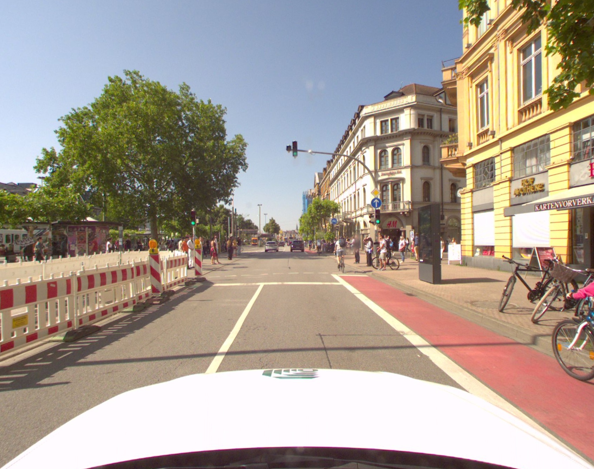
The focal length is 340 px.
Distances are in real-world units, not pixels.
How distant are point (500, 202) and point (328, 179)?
61746 mm

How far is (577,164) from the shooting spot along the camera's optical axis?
1124 centimetres

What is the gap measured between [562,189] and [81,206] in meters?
24.2

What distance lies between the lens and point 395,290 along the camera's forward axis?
34.1 feet

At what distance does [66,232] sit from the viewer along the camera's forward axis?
933 inches

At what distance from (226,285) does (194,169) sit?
28.0 m

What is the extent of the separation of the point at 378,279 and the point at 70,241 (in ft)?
72.4

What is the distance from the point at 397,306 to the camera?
7858 millimetres

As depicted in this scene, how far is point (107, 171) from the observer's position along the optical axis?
27200 mm

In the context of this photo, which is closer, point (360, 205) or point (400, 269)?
point (400, 269)

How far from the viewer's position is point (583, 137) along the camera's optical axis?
11.5 meters

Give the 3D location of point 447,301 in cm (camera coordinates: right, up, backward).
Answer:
(353, -156, -815)

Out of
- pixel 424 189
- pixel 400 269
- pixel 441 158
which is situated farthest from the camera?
pixel 424 189

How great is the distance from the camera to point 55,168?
29907mm

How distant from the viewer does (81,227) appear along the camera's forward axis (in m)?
23.9

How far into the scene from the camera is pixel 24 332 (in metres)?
4.72

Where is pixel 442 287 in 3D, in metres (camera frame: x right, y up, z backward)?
(4.26, -1.56, -10.22)

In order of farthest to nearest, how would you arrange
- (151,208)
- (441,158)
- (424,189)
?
(424,189), (151,208), (441,158)

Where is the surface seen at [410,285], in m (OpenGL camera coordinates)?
(3.51, -1.59, -10.81)

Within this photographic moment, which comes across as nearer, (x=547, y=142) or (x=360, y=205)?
(x=547, y=142)

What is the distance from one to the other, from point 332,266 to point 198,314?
12.9 metres

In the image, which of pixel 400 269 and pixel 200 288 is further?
pixel 400 269

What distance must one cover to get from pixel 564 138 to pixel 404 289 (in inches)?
292
